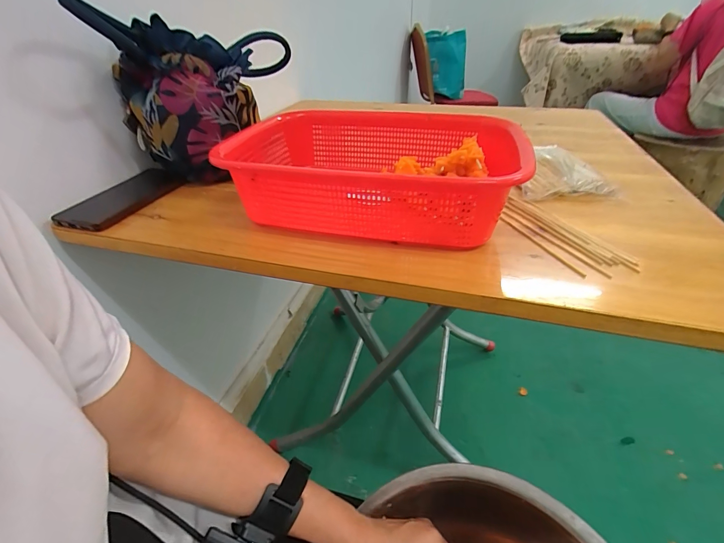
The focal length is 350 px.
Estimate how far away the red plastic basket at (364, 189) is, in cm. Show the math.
Endpoints: (209, 155), (536, 171)
True size: about 40.1 cm
Apparent size = sqrt((536 - 209)^2 + (171 - 155)^2) = 327 px
Depth = focal length * true size / apparent size = 350 * 40.1 / 327 = 42.9 cm
